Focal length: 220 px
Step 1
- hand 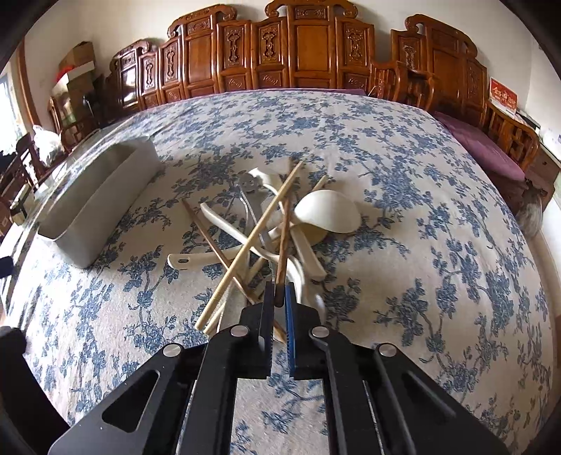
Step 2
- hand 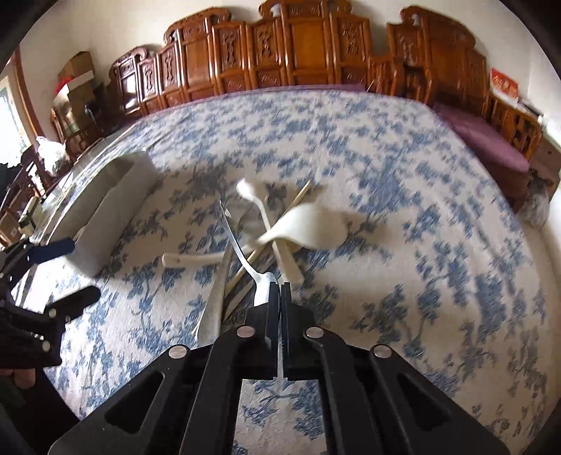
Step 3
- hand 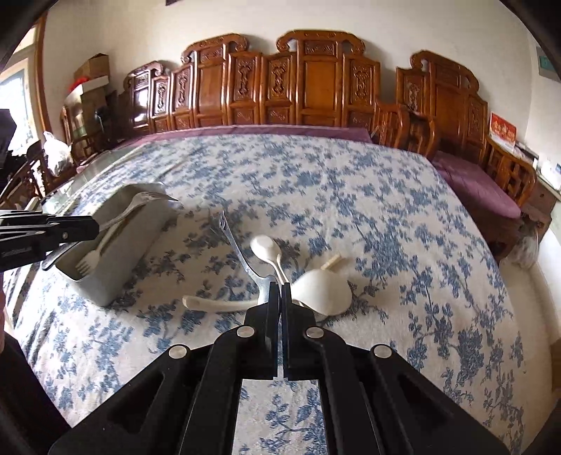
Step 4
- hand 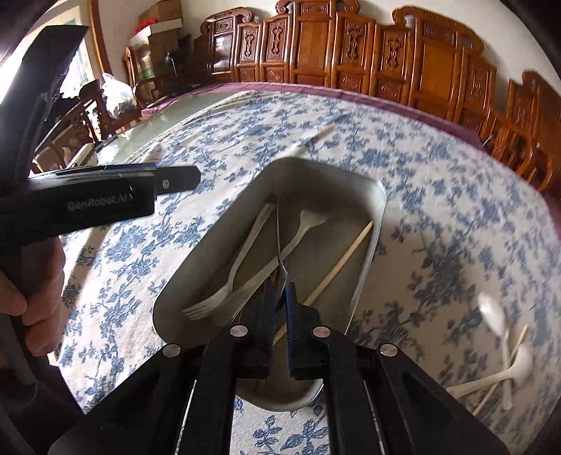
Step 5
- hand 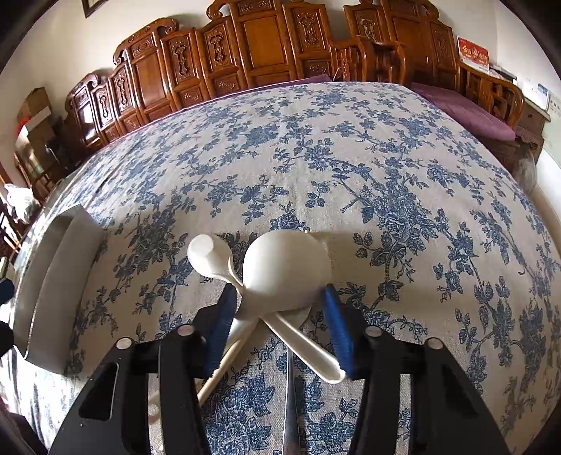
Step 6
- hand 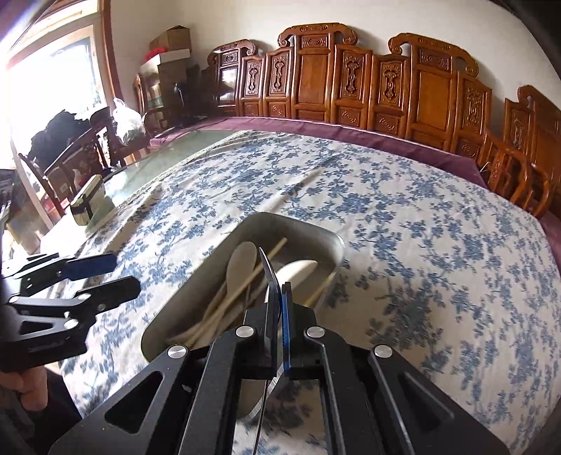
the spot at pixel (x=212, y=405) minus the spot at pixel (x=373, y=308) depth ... -17.1 cm
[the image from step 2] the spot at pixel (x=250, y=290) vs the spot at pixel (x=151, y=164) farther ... the spot at pixel (x=151, y=164)
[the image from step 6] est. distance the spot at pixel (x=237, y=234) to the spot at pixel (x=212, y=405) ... 21.4 cm
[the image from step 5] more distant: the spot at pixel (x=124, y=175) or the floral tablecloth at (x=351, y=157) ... the spot at pixel (x=124, y=175)
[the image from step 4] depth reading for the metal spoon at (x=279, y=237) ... 22.0 cm
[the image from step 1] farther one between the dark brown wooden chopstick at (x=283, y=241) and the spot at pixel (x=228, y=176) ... the spot at pixel (x=228, y=176)
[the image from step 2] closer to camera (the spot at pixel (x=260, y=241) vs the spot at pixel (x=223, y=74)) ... the spot at pixel (x=260, y=241)
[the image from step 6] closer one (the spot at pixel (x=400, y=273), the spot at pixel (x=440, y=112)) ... the spot at pixel (x=400, y=273)
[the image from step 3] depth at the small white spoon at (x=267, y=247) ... 25.4 cm
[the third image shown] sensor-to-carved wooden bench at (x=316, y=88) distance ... 101.8 cm
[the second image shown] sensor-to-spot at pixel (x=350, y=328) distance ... 14.0 cm
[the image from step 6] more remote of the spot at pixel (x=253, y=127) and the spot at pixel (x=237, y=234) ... the spot at pixel (x=253, y=127)
